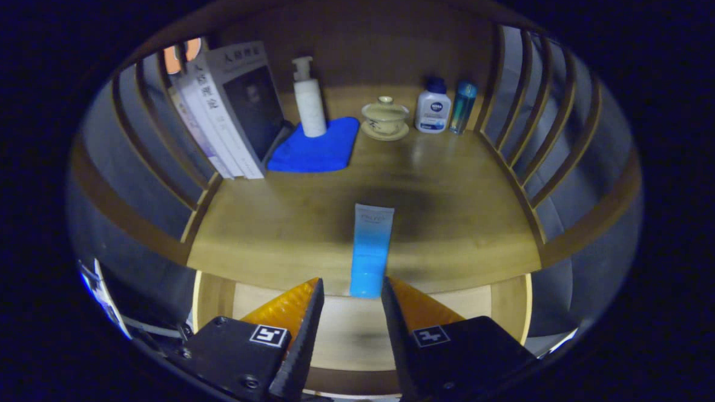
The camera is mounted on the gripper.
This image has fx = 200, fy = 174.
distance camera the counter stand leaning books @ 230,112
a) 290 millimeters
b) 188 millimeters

b

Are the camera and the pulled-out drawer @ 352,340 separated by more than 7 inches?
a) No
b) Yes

b

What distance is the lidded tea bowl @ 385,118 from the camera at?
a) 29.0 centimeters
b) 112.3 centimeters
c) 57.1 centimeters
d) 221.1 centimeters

a

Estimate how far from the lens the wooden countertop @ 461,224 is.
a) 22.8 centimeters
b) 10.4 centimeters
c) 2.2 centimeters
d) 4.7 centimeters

a

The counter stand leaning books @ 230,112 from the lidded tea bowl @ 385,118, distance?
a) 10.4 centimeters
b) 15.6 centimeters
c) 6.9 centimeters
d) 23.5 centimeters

d

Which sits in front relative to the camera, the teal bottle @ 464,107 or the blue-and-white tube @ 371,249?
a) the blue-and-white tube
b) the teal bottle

a

